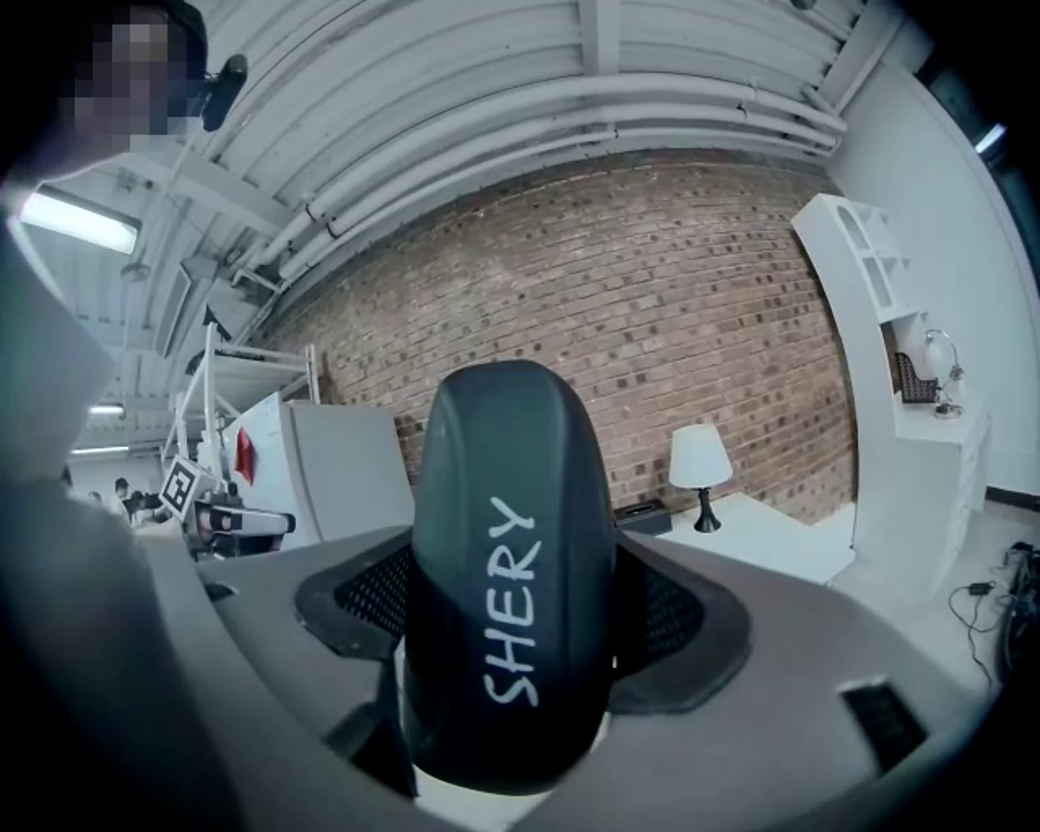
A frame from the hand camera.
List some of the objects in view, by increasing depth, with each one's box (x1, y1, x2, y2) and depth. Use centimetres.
white table lamp: [670, 424, 733, 533]; 67.3 cm
black box: [614, 499, 673, 536]; 79.0 cm

